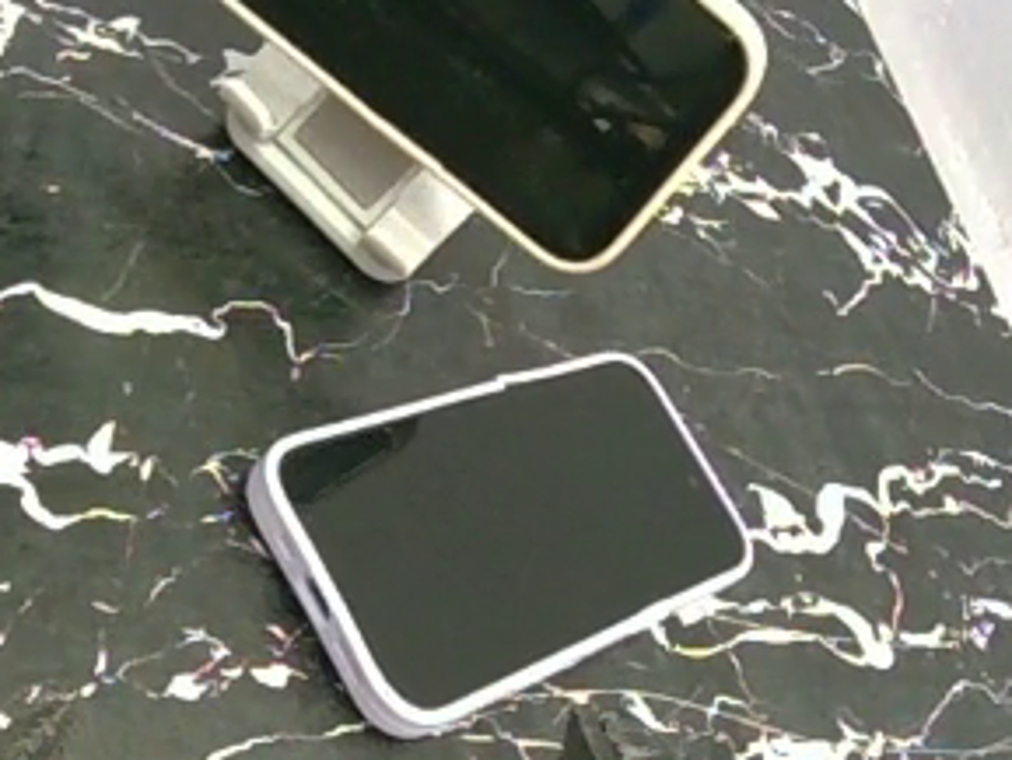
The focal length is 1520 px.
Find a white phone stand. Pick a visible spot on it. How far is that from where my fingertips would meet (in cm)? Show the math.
Where the fingertips would meet: pixel (321, 735), depth ≈ 14.9 cm
White phone stand: pixel (341, 169), depth ≈ 39.7 cm
Forward = object depth - fingertip depth = 39.7 - 14.9 = 24.8 cm
Right of the fingertips ≈ -0.8 cm
Down from the fingertips ≈ -11.8 cm
Straight-line distance = √(forward² + right² + down²) = √(24.8² + (-0.8)² + (-11.8)²) = 27.5 cm
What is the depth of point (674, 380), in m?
0.47
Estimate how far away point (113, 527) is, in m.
0.33
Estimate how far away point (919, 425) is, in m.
0.55
